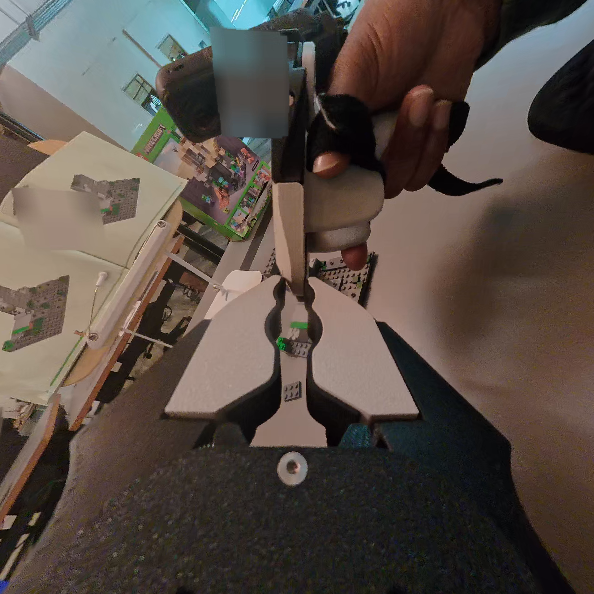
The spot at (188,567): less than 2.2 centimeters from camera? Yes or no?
No.
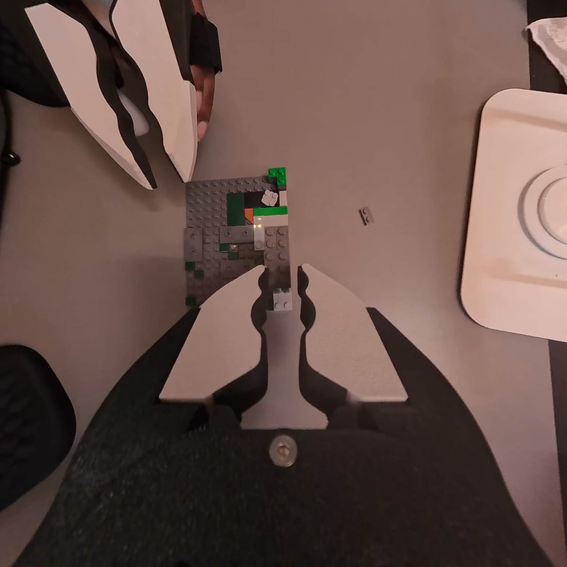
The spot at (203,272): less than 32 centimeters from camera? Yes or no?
Yes.
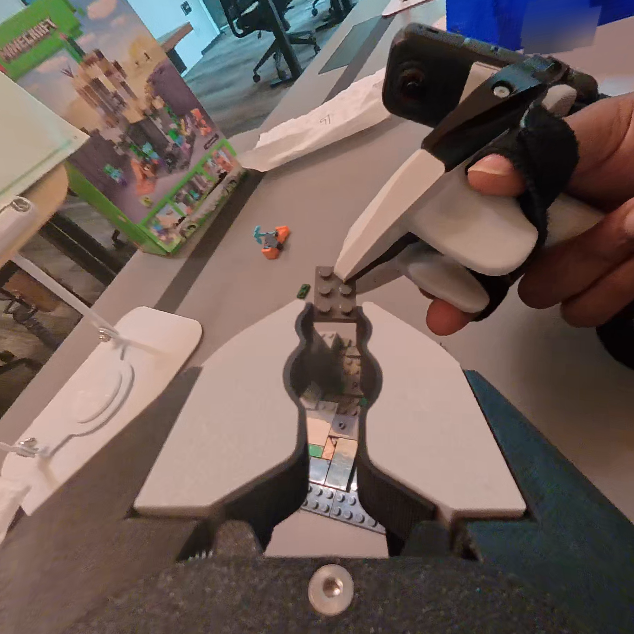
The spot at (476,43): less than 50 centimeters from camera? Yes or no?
Yes.
